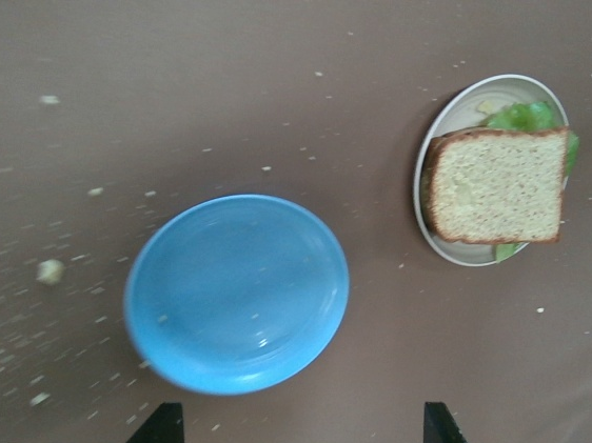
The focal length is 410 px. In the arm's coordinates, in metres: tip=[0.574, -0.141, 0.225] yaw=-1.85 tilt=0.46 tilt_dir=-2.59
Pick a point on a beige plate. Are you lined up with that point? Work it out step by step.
Beige plate: at (504, 89)
Spot straight below the gripper: (229, 236)
Offset right in the image ≈ 0.284 m
Offset up in the image ≈ 0.115 m
Image right, in the arm's axes = (cos(yaw), sin(yaw)) = (cos(-1.85), sin(-1.85)) = (-0.276, -0.961)
Image up, in the arm's axes = (-sin(yaw), cos(yaw)) = (0.961, -0.276)
Move = offset right × image right + offset up × image up = 0.284 × (-0.276, -0.961) + 0.115 × (0.961, -0.276) = (0.032, -0.305) m
Goal = tip + move = (0.574, -0.141) + (0.032, -0.305) = (0.606, -0.446) m
Length of the move = √(0.032² + (-0.305)²) = 0.307 m
Lined up (within 0.02 m)? 0.307 ≥ 0.02, so no
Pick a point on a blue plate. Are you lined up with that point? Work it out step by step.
Blue plate: at (237, 288)
Spot straight below the gripper: (229, 236)
Offset right in the image ≈ 0.002 m
Offset up in the image ≈ -0.053 m
Image right, in the arm's axes = (cos(yaw), sin(yaw)) = (cos(-1.85), sin(-1.85)) = (-0.276, -0.961)
Image up, in the arm's axes = (-sin(yaw), cos(yaw)) = (0.961, -0.276)
Move = offset right × image right + offset up × image up = 0.002 × (-0.276, -0.961) + (-0.053) × (0.961, -0.276) = (-0.051, 0.013) m
Goal = tip + move = (0.574, -0.141) + (-0.051, 0.013) = (0.523, -0.128) m
Length of the move = √((-0.051)² + 0.013²) = 0.053 m
Lined up (within 0.02 m)? 0.053 ≥ 0.02, so no
